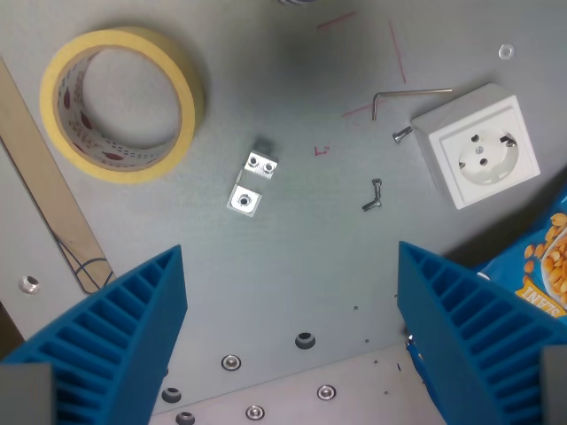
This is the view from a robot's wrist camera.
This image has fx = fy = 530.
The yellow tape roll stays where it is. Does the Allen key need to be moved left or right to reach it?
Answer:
Left
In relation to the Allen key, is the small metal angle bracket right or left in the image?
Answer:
Left
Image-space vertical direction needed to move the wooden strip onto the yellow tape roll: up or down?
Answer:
Up
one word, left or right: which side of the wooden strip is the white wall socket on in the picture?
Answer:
Right
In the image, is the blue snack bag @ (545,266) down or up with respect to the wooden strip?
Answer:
Down
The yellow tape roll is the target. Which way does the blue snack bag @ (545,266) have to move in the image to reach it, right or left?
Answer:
Left
